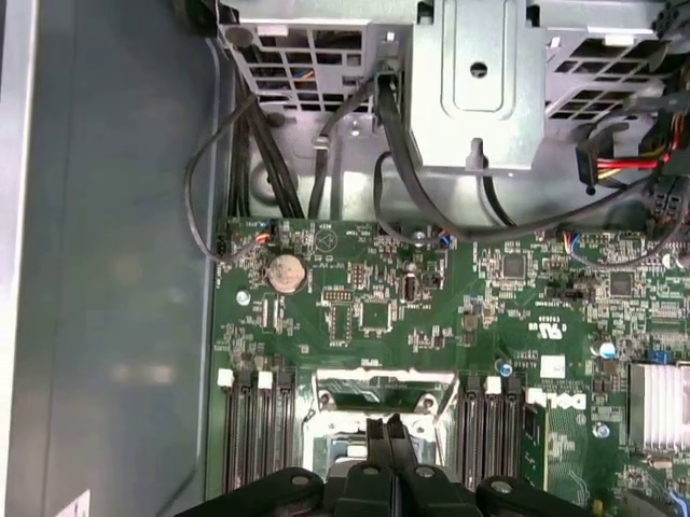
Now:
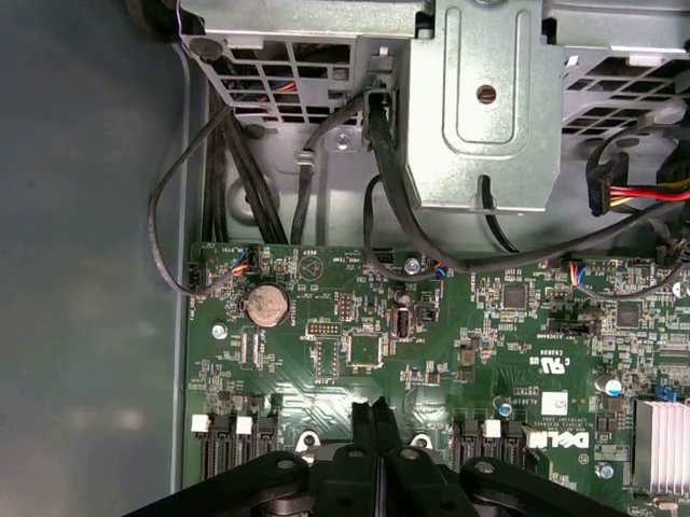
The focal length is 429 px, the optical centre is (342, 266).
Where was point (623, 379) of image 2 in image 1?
[617, 344]
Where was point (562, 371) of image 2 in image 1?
[559, 336]
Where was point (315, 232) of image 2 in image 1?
[330, 210]
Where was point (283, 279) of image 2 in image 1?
[300, 250]
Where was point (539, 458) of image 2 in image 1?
[537, 411]
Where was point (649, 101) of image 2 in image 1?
[631, 83]
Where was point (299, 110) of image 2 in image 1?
[316, 97]
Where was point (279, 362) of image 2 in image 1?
[297, 326]
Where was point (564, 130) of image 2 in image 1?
[558, 114]
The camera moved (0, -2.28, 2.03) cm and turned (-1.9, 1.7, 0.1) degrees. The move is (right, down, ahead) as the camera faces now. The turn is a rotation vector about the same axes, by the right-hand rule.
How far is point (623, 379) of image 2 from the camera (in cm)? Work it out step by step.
Same point in image 1: (617, 344)
Lens distortion: small
Corrected for the turn = (617, 344) rotated by (1.9, -1.7, -0.1) degrees = (598, 328)
Disparity in y = 328 - 379 = -51 px
Pixels from centre = 328 - 266 = 62 px
Depth = (focal length * move down - pixels from centre * move ahead) / disparity = (429 * (-2.28) - 62 * 2.03) / (-51) = (-978.12 - 125.86) / (-51) = -1103.98 / (-51) = 21.6 cm
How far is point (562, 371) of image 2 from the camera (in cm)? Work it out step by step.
Same point in image 1: (559, 336)
Lens distortion: small
Corrected for the turn = (559, 336) rotated by (1.9, -1.7, -0.1) degrees = (542, 320)
Disparity in y = 320 - 371 = -51 px
Pixels from centre = 320 - 266 = 54 px
Depth = (focal length * move down - pixels from centre * move ahead) / disparity = (429 * (-2.28) - 54 * 2.03) / (-51) = (-978.12 - 109.62) / (-51) = -1087.74 / (-51) = 21.3 cm
